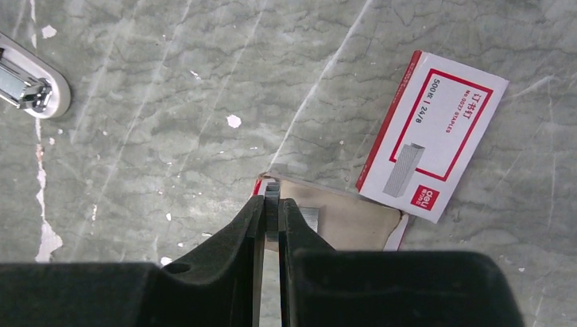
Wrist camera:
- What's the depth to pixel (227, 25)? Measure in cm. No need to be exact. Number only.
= 17
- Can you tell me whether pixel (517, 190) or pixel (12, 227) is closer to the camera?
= pixel (517, 190)
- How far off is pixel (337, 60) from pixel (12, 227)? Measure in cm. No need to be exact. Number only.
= 23
